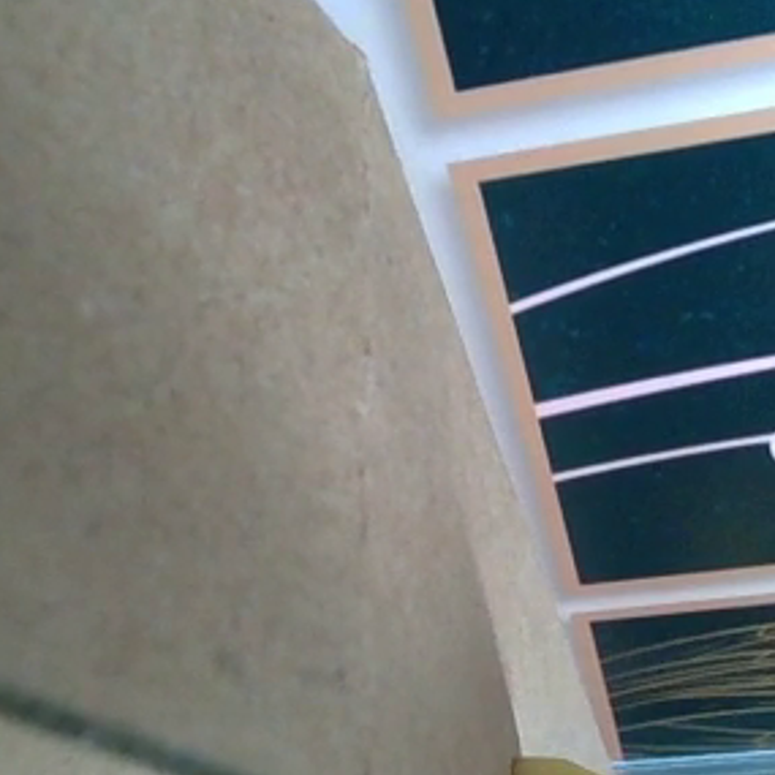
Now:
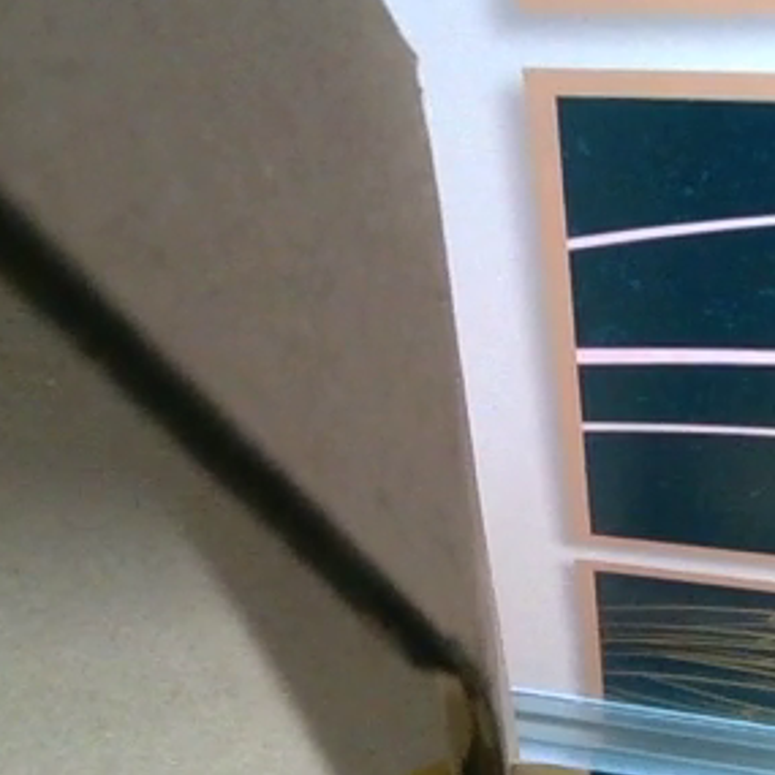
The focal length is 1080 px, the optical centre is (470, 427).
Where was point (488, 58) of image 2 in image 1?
[416, 162]
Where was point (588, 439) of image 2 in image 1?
[561, 489]
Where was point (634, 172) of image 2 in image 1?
[554, 234]
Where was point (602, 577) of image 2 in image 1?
[598, 628]
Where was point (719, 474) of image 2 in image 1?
[681, 497]
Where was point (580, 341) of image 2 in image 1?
[536, 396]
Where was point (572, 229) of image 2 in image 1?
[512, 295]
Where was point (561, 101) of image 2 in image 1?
[483, 186]
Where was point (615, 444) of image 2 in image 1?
[585, 489]
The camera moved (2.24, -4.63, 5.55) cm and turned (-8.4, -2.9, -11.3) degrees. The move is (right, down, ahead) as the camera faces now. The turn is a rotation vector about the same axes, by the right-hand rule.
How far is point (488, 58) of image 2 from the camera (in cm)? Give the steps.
Same point in image 1: (416, 162)
Lens distortion: small
Corrected for the turn = (416, 162) rotated by (8.4, 2.9, 11.3) degrees = (541, -13)
Disparity in y = -13 − 58 = -71 px
Pixels from centre = -13 − 427 = -440 px
Depth = (focal length × move down − pixels from centre × move ahead) / disparity = (1080 × (-4.63) − (-440) × 5.55) / (-71) = (-5000.4 − (-2442)) / (-71) = -2558.4 / (-71) = 36.0 cm
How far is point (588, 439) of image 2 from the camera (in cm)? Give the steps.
Same point in image 1: (561, 489)
Lens distortion: small
Corrected for the turn = (561, 489) rotated by (8.4, 2.9, 11.3) degrees = (618, 353)
Disparity in y = 353 − 439 = -86 px
Pixels from centre = 353 − 427 = -74 px
Depth = (focal length × move down − pixels from centre × move ahead) / disparity = (1080 × (-4.63) − (-74) × 5.55) / (-86) = (-5000.4 − (-410.7)) / (-86) = -4589.7 / (-86) = 53.4 cm
